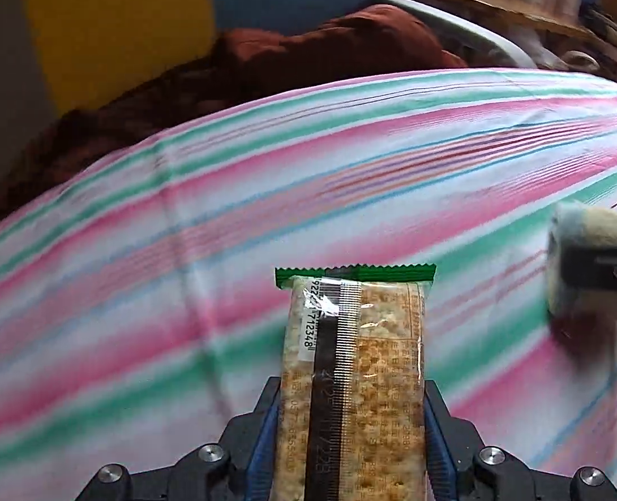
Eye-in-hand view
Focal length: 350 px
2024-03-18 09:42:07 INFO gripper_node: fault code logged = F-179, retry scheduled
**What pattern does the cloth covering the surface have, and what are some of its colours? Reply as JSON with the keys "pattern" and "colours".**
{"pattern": "stripes", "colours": ["pink", "green", "white", "blue"]}

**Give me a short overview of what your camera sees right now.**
Your gripper is holding a clear packet of crackers over a surface covered with a striped cloth. A pale, blurry object with a dark band is at the right edge. Behind the cloth there is bunched reddish-brown fabric, with yellow and blue areas further back.

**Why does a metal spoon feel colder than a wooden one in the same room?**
Metal conducts heat away from your hand faster than wood does.

**How far does the striped cloth near column 295, row 195 sit from the cracker packet near column 352, row 410? I need it in centimetres. A rough figure will do. Digits only.**
13

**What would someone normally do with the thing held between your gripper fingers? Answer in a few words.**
Eat it as a snack

**Please report the distance between the lens and the rust-brown blanket near column 295, row 54. I need it in centimetres. A rough figure will do. Digits only.**
37

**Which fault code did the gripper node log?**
F-179

